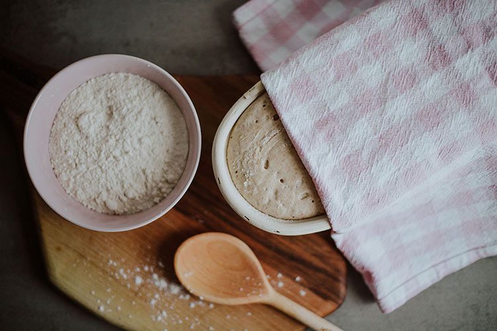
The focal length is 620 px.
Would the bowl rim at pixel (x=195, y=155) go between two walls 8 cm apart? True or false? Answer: false
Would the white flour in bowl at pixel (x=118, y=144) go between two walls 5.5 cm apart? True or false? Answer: false
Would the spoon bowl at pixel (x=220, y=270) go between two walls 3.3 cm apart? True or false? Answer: false
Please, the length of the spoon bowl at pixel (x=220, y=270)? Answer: 8.8 cm
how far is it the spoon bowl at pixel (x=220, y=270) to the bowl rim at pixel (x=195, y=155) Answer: 11.1 cm
